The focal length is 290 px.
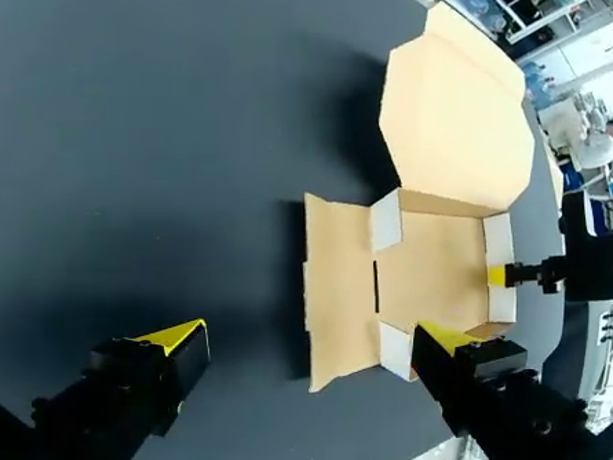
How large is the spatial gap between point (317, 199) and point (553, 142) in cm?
411.3

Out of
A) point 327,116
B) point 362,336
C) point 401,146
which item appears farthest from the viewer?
point 327,116

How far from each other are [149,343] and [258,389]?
129mm

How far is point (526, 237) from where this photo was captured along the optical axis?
388 millimetres

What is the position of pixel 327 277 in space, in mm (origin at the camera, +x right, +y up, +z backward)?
(15, -34, -207)

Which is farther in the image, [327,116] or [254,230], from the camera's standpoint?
[327,116]

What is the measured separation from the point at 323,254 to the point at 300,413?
127 millimetres

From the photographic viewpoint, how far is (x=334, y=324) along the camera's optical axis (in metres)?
0.207

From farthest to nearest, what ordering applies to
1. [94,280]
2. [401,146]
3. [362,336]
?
1. [362,336]
2. [401,146]
3. [94,280]

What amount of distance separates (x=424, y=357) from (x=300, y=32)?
299 mm

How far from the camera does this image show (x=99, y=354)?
6.5 centimetres

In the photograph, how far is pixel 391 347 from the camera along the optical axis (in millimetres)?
211

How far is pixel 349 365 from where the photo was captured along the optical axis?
0.689 ft

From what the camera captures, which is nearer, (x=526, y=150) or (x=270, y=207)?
(x=270, y=207)

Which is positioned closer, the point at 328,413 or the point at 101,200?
the point at 101,200

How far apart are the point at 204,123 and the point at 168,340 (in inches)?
6.35

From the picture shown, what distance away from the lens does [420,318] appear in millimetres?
253

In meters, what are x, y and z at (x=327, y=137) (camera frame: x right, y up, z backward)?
(0.018, 0.080, -0.240)

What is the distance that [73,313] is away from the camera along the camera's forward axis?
138 mm

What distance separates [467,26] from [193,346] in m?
0.305

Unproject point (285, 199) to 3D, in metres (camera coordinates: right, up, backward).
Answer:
(-0.015, 0.023, -0.215)

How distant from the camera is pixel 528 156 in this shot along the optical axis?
0.880 ft

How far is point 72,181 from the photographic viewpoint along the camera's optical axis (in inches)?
5.85
